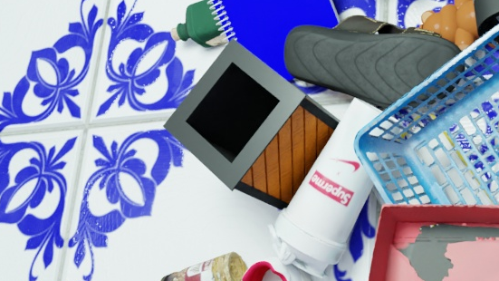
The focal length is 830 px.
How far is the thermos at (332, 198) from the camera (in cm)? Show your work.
Edges: (374, 106), (295, 266)
Physical size across the line of sight ~ 22.4 cm
Apparent size = sqrt((374 - 295)**2 + (266 - 106)**2) = 178 px
Depth = focal length * physical size / apparent size = 830 * 22.4 / 178 = 104.4 cm
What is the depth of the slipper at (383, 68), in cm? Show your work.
Edges: (286, 36), (437, 70)
Physical size across the line of sight ~ 20.6 cm
Apparent size = sqrt((437 - 286)**2 + (70 - 36)**2) = 155 px
Depth = focal length * physical size / apparent size = 830 * 20.6 / 155 = 110.3 cm
